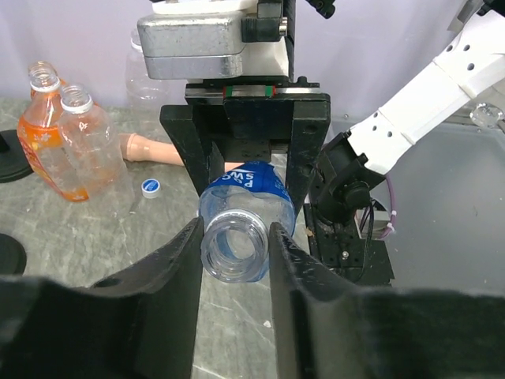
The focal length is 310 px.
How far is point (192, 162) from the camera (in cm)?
20.2
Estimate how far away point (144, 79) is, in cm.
47.3
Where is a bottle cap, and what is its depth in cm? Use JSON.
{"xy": [151, 187], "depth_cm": 50.6}
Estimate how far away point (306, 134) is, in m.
0.177
